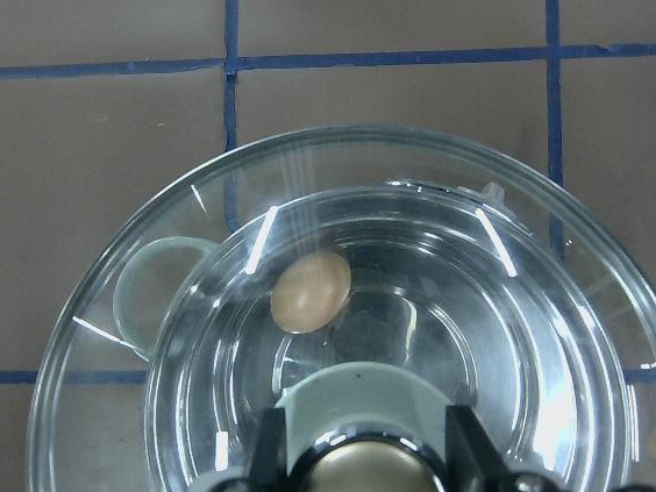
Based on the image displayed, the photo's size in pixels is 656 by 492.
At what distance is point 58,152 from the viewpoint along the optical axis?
41.5 cm

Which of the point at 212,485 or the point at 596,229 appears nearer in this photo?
the point at 212,485

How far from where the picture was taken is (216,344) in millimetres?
272

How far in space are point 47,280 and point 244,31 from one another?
0.24m

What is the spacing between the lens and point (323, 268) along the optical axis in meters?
0.28

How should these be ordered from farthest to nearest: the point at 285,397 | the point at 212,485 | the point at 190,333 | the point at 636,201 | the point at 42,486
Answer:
the point at 636,201
the point at 190,333
the point at 42,486
the point at 285,397
the point at 212,485

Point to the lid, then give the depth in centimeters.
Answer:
[161,348], 25.0 centimeters

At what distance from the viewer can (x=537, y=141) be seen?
0.39m

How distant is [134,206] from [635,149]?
0.37 meters

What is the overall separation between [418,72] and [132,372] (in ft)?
0.98

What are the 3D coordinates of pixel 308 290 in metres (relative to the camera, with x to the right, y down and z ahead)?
(-0.010, 0.024, 0.287)

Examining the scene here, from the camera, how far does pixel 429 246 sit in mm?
260

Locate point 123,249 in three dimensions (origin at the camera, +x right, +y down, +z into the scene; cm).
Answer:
(-8.5, 0.1, 22.5)

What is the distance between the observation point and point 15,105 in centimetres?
41.8

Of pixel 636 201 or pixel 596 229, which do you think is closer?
pixel 596 229

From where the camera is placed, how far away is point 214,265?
9.91 inches

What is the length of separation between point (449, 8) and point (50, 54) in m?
0.31

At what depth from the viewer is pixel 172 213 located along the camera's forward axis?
0.754 feet
